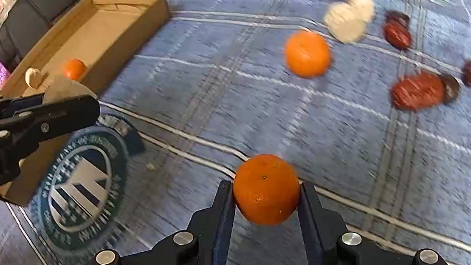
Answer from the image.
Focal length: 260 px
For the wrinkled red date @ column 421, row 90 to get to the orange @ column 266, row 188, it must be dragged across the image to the left.
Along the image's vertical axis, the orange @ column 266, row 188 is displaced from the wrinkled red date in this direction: down.
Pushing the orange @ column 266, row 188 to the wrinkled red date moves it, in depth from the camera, farther
